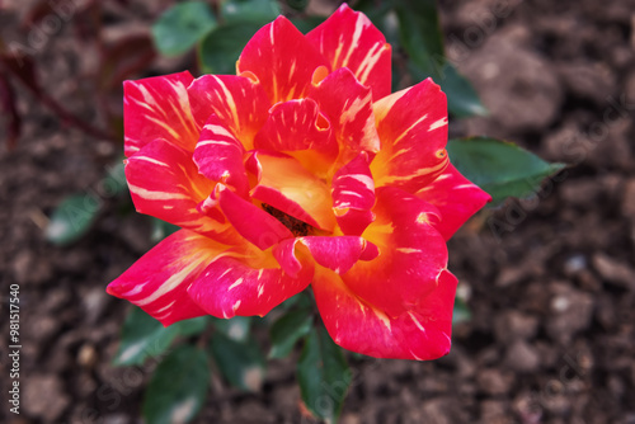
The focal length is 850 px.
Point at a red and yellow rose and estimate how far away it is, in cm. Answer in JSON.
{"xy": [299, 188], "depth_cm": 20.1}
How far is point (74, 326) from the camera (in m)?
0.352
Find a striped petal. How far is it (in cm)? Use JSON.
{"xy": [382, 326], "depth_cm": 19.2}
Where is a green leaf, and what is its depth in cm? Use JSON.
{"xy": [499, 166], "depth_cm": 24.1}
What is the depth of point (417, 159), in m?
0.195
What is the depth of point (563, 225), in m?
0.357
